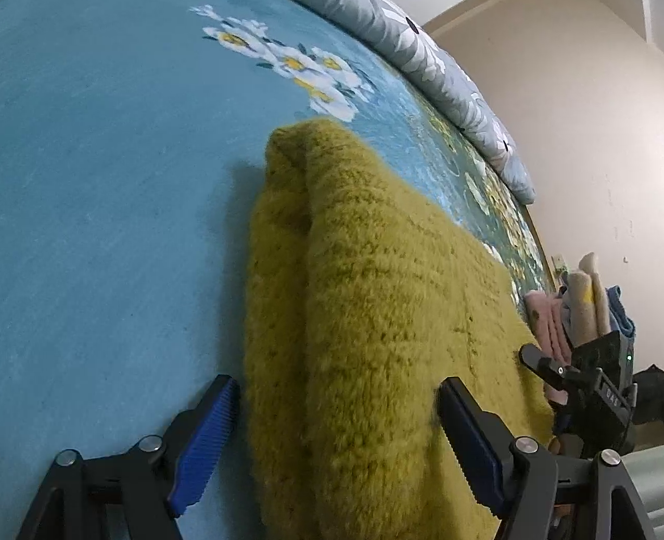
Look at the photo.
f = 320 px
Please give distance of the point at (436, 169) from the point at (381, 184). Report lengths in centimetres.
roughly 31.4 centimetres
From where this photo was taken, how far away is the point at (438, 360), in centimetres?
roughly 11.4 centimetres
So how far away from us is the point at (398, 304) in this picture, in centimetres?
roughly 10.2 centimetres
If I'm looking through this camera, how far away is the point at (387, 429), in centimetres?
roughly 8.3 centimetres
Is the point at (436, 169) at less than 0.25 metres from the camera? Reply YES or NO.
NO
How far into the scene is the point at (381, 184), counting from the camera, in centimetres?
roughly 12.4 centimetres
